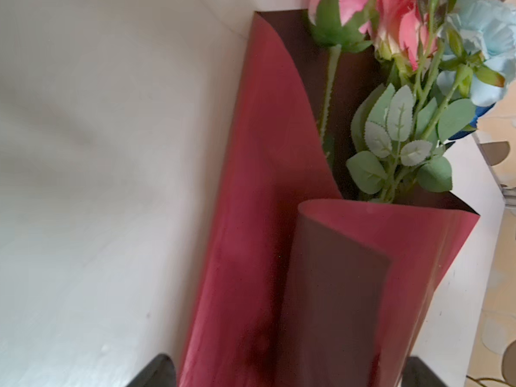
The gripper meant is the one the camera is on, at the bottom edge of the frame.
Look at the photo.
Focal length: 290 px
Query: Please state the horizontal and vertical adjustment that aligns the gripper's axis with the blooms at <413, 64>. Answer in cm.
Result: right by 10.0 centimetres and up by 8.2 centimetres
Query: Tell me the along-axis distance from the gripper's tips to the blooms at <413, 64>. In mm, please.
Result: about 184 millimetres
